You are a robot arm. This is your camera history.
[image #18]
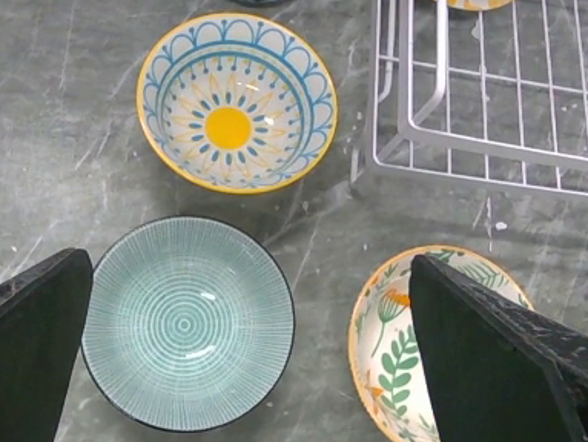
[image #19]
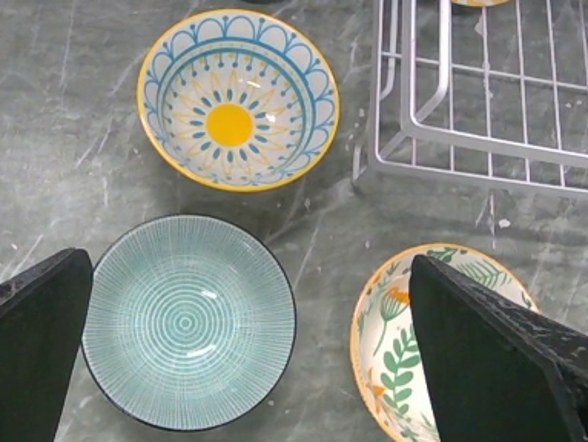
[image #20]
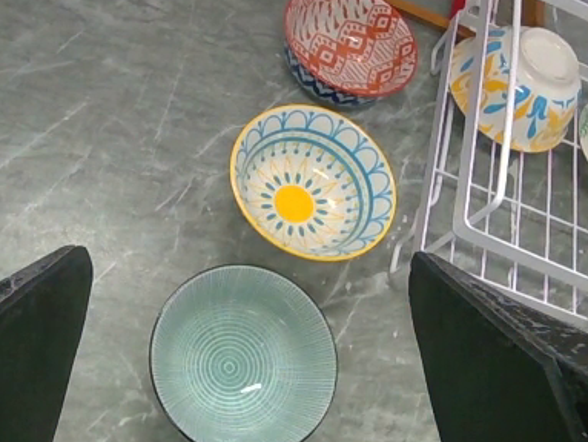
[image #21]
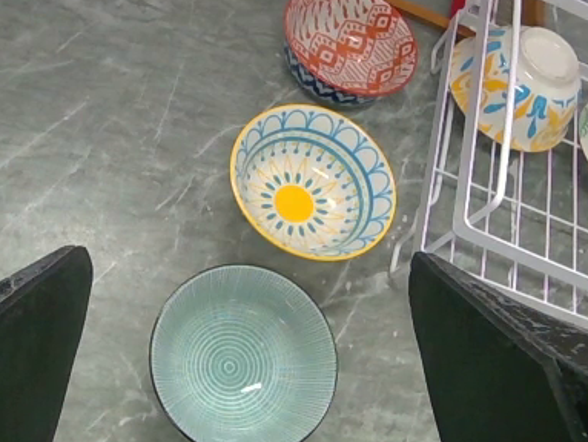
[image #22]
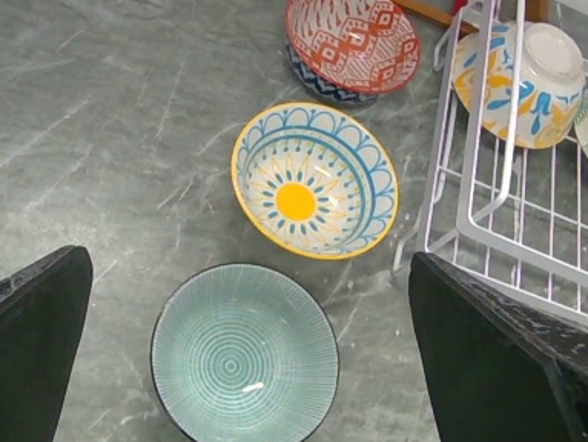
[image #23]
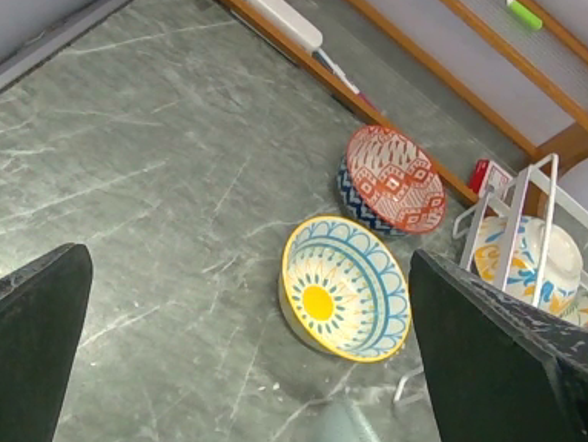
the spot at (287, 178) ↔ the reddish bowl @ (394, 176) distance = 118mm.
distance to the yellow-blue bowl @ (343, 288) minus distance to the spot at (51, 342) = 409mm.
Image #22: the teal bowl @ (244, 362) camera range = 396mm.
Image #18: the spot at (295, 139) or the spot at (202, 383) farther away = The spot at (295, 139).
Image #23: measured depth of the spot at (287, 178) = 579mm.
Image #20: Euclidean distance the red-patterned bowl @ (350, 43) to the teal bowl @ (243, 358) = 298mm.
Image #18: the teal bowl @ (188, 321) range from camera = 358mm.
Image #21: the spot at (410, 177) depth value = 522mm.
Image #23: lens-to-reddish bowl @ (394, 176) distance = 626mm.
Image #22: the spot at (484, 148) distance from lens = 553mm.
